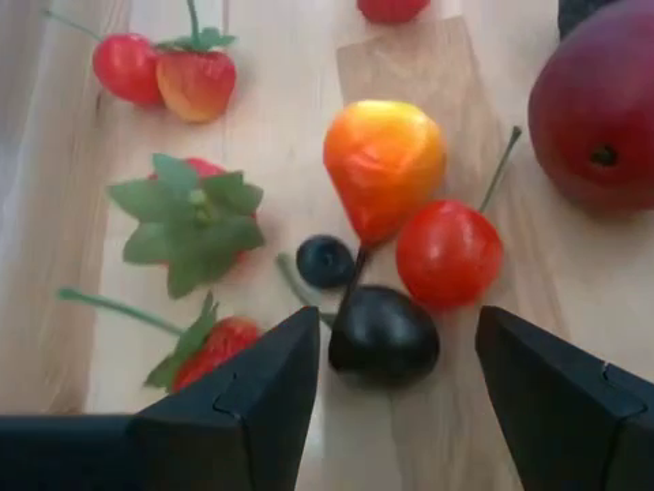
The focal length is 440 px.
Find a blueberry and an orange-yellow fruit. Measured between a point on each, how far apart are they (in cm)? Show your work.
Blueberry: at (326, 259), depth: about 11.9 cm
Orange-yellow fruit: at (383, 156), depth: about 10.9 cm
Offset across the image: about 3.0 cm
Depth offset = 11.9 - 10.9 = 1.0 cm
Total distance = sqrt(offset across the image^2 + depth offset^2) = sqrt(3.0^2 + 1.0^2) = 3.2 cm
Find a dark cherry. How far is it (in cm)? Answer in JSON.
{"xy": [382, 334], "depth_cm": 10.1}
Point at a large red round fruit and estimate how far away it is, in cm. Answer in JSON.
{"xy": [650, 101], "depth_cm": 8.5}
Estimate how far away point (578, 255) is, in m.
0.114
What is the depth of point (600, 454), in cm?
6.2
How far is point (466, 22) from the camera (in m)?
0.151
